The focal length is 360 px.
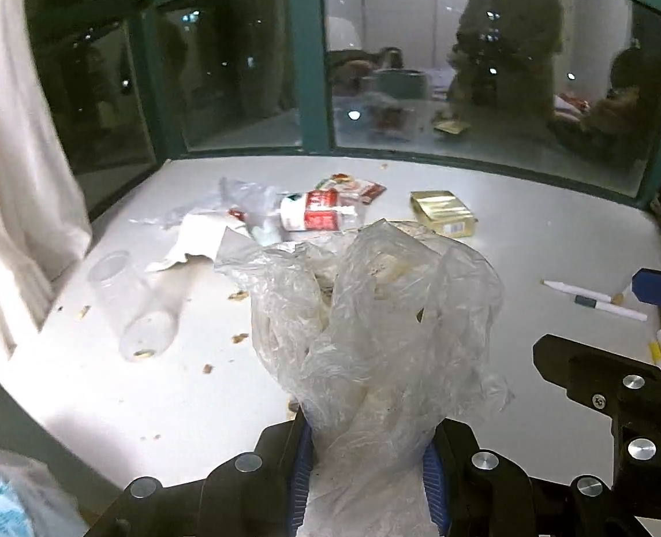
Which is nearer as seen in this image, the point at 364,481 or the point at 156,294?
the point at 364,481

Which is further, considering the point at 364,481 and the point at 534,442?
the point at 534,442

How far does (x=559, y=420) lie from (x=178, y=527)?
1.177ft

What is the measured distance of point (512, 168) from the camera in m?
0.709

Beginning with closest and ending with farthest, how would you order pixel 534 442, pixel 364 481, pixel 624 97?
1. pixel 364 481
2. pixel 534 442
3. pixel 624 97

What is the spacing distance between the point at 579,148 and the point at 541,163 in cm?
10.3

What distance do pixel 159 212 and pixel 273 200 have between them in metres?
0.344

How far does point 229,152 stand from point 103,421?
2.546ft

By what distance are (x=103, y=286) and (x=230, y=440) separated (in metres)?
0.224

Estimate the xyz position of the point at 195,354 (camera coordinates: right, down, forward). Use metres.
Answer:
(-0.165, 0.099, 0.398)

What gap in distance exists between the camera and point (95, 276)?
0.348m

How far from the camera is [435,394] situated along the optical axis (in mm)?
100

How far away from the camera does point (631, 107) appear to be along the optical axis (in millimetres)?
496

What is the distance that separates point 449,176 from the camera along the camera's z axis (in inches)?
28.08

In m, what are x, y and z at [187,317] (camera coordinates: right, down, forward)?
(-0.194, 0.062, 0.450)

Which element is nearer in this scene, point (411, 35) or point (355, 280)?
point (355, 280)

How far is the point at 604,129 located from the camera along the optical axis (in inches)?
22.08

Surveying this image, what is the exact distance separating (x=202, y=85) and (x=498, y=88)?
28.71 inches

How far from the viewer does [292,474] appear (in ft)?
0.239

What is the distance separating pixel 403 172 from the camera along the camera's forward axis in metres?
0.735

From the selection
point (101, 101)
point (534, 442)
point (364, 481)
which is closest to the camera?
point (364, 481)

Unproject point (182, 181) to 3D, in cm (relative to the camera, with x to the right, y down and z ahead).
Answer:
(-38.0, -22.8, 83.7)

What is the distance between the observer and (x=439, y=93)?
674 mm
